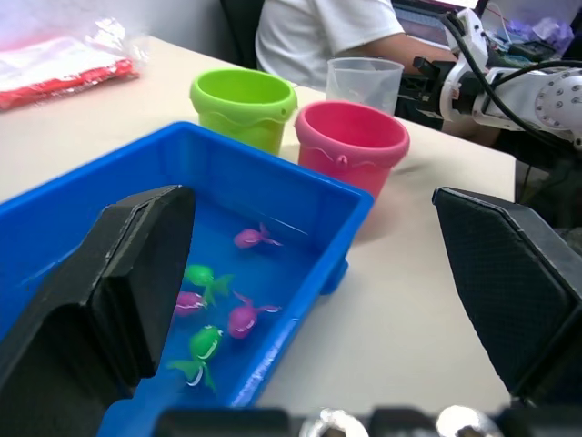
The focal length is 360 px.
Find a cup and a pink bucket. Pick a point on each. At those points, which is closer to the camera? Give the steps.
Cup: at (376, 88), depth ≈ 43.0 cm
Pink bucket: at (376, 138), depth ≈ 37.9 cm
Depths: 37.9 < 43.0
Closer to the camera: pink bucket
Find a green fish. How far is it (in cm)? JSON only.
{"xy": [205, 343], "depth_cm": 22.4}
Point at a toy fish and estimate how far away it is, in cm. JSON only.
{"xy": [243, 316], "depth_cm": 24.4}
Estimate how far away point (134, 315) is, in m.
0.06
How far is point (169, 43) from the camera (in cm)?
77.3
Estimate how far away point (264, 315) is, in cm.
25.7
